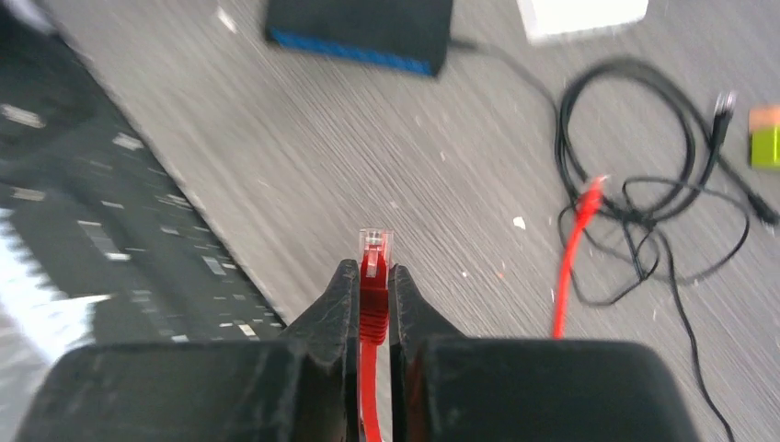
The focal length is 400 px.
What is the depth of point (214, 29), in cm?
29.9
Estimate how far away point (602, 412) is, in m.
0.031
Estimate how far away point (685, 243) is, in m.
0.346
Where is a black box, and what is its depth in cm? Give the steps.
Position in the image: (385, 32)
Opposite edges: (265, 38), (449, 38)
Size in the image = 449 - 265 = 184 px
True size ~ 13.8 cm
Distance = focal length * true size / size in the image = 400 * 13.8 / 184 = 30.0 cm
